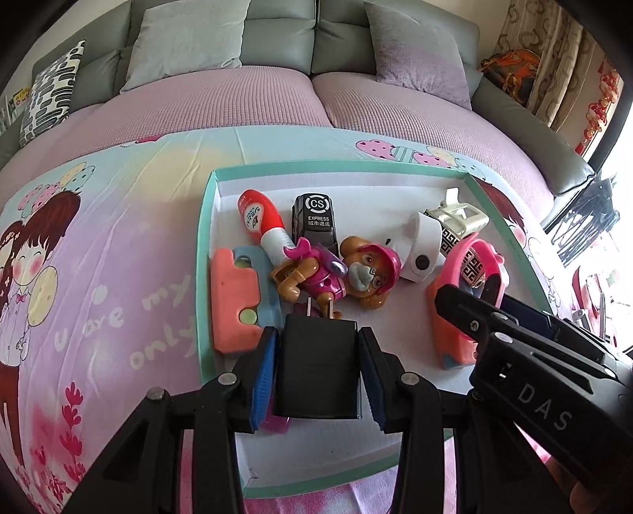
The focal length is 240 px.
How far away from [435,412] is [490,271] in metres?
0.117

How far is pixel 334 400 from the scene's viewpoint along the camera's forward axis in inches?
3.91

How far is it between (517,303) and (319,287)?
13.3 centimetres

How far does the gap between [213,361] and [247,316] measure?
3.3cm

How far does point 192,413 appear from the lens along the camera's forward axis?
64 mm

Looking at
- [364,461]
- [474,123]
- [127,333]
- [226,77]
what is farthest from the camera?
[474,123]

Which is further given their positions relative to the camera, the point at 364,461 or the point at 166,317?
the point at 166,317

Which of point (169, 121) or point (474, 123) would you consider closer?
point (169, 121)

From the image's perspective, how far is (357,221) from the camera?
205 millimetres

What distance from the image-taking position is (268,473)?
0.341 ft

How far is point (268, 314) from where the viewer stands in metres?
0.137

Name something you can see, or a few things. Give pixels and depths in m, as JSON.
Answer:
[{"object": "toy car", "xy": [315, 222], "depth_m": 0.163}, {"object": "toy dog", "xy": [317, 273], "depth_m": 0.137}, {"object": "black charger", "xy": [319, 368], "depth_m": 0.105}]

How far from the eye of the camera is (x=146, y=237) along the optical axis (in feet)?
0.568

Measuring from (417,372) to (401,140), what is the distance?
0.330 meters

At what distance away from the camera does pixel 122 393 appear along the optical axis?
4.35 inches

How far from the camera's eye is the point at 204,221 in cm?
15.8

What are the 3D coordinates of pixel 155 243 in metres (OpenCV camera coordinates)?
(-0.135, -0.024, 0.172)

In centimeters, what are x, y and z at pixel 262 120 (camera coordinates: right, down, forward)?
(-8.5, -24.4, 32.9)
